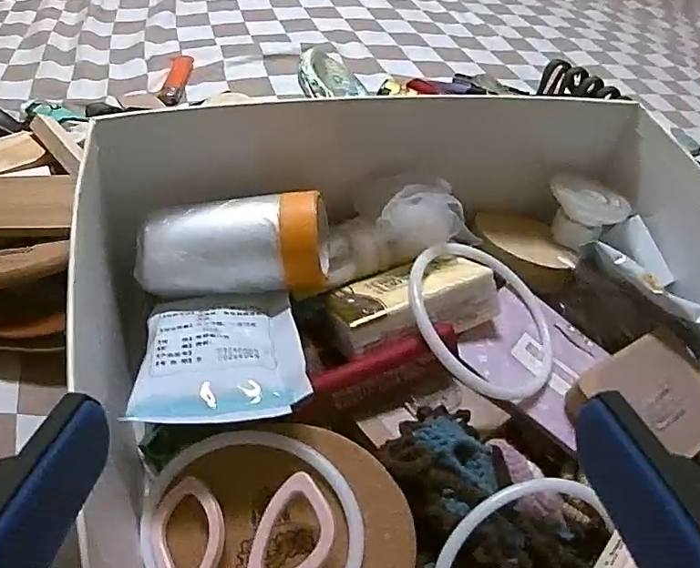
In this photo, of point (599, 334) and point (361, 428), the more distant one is point (599, 334).
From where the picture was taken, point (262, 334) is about 22.1 centimeters away.
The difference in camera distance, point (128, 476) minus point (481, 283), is -5.8 centimeters.
